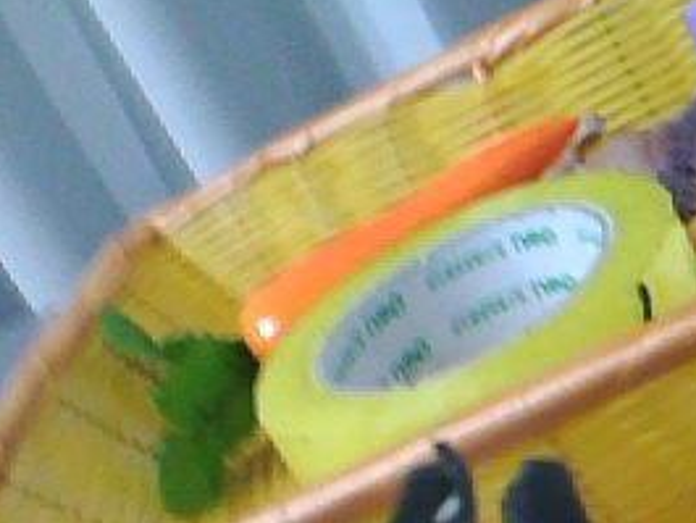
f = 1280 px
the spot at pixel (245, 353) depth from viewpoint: 422 millimeters
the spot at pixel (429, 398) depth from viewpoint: 270 millimeters
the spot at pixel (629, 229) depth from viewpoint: 294 millimeters
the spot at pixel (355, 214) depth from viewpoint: 489 millimeters
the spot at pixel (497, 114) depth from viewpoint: 465 millimeters
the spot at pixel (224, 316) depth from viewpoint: 487 millimeters
